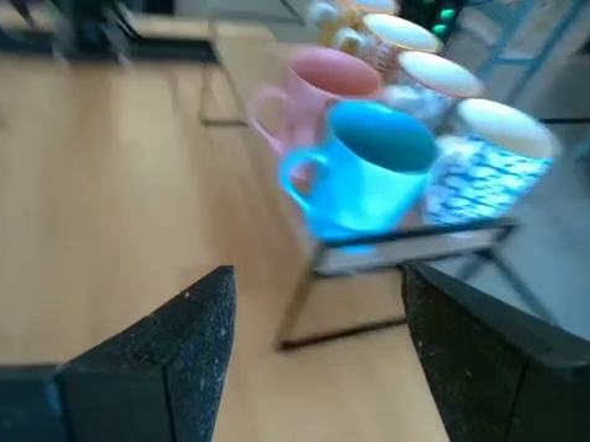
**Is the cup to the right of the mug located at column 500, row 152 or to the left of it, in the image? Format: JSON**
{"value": "left"}

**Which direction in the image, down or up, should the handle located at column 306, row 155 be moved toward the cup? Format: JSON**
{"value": "up"}

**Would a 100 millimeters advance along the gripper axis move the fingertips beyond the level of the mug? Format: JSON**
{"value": false}

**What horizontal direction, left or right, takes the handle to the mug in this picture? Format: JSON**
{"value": "right"}

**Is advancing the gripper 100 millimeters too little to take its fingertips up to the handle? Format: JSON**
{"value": true}

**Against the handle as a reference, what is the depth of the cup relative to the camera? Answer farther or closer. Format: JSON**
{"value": "farther"}

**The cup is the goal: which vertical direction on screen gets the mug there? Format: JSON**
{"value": "up"}

